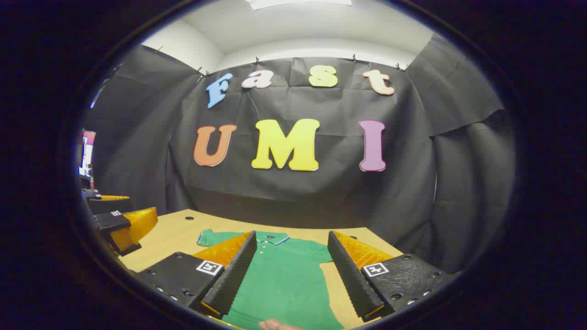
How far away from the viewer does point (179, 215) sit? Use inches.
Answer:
Roughly 24.3 inches.
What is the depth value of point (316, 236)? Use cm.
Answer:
Its depth is about 63.3 centimetres.
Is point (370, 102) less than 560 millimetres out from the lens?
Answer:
No
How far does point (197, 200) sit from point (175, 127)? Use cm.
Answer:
Close to 64.8 centimetres.
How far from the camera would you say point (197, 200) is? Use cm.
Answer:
It's roughly 76.5 centimetres from the lens.
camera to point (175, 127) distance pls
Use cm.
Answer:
The camera is 78.3 centimetres from point (175, 127).
